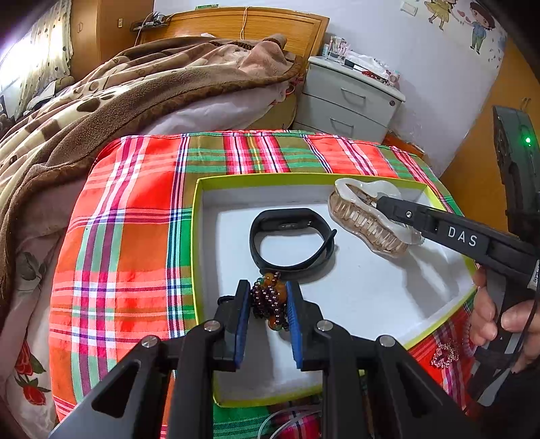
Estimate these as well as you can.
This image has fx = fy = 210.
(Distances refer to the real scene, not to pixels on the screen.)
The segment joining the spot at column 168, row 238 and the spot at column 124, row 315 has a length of 68 mm.
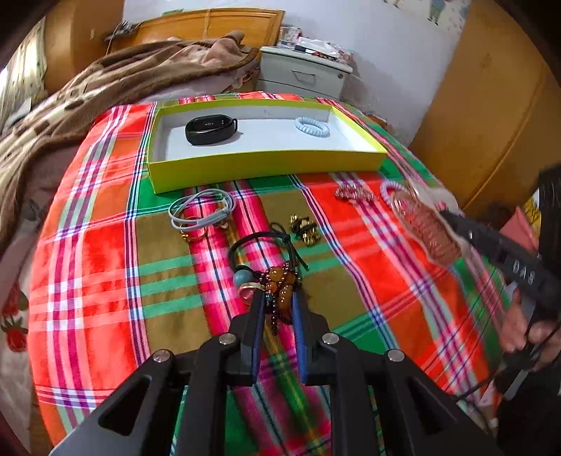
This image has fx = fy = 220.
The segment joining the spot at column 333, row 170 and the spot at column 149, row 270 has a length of 216 mm.
